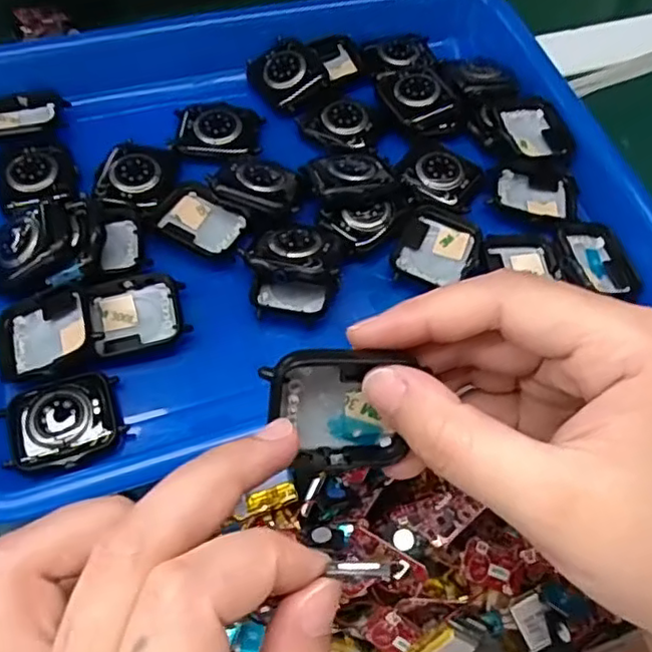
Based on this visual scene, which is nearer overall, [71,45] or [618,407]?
[618,407]

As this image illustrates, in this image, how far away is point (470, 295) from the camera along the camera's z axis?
16.6 centimetres

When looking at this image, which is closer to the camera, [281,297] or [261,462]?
[261,462]

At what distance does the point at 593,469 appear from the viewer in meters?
0.155

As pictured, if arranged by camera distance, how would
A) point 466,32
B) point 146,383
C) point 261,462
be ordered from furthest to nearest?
point 466,32 > point 146,383 > point 261,462

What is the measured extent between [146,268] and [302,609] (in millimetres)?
191

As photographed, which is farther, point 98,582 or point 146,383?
point 146,383

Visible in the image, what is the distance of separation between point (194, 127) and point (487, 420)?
23.8cm

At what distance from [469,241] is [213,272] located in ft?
0.411

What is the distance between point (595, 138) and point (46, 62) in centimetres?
29.5

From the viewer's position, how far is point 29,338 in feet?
0.902

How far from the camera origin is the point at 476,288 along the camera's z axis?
0.543 feet

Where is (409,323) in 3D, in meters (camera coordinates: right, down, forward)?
(0.022, -0.001, 0.170)

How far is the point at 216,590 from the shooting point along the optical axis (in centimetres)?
11.7

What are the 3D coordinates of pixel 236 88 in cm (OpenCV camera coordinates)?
(-5.2, -13.7, 37.0)

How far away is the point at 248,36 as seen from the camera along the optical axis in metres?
0.392

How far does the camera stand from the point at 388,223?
313 millimetres

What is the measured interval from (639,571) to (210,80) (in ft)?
1.091

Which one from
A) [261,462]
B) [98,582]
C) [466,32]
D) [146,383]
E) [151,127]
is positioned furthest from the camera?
[466,32]

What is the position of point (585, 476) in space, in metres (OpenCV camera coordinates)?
(0.062, 0.036, 0.154)

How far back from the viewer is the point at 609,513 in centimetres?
15.3

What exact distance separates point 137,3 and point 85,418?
1045 millimetres

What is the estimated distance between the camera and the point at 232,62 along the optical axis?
38.3cm
